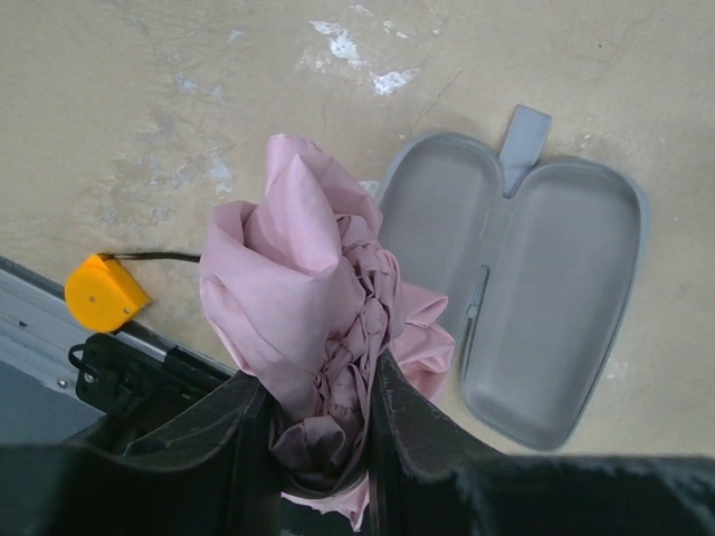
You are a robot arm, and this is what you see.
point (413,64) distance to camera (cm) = 30.1
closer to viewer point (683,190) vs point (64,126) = point (683,190)
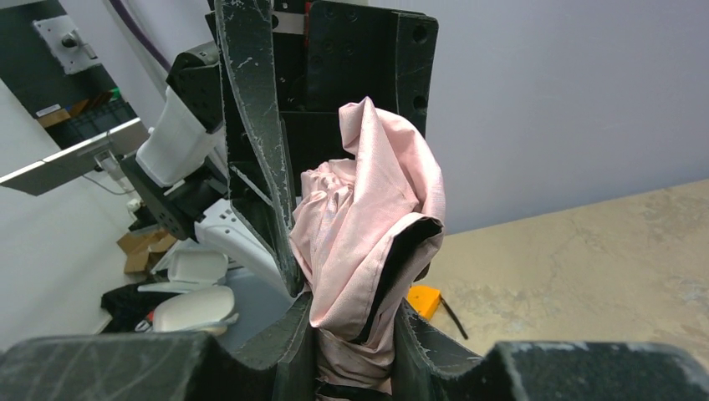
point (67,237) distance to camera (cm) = 231.0
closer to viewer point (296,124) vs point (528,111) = point (296,124)
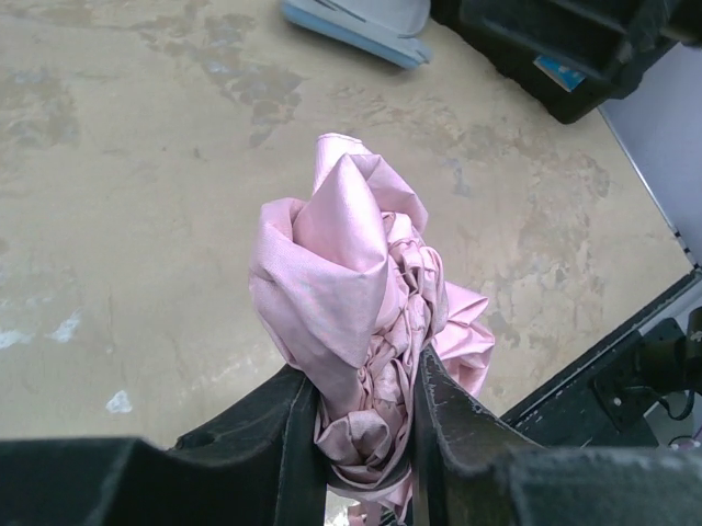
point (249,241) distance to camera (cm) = 46.0
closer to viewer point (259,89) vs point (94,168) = point (94,168)
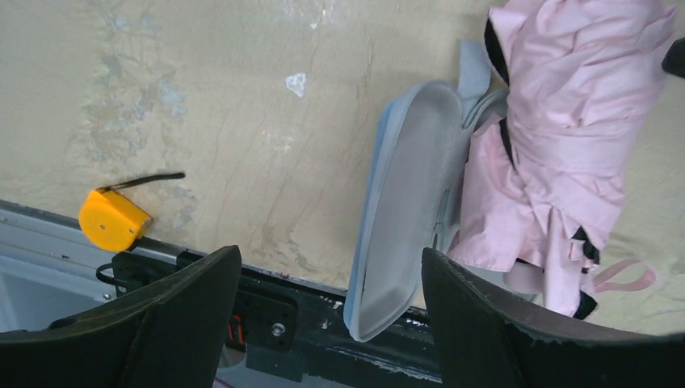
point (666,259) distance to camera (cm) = 26.7
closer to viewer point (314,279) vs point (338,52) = point (338,52)
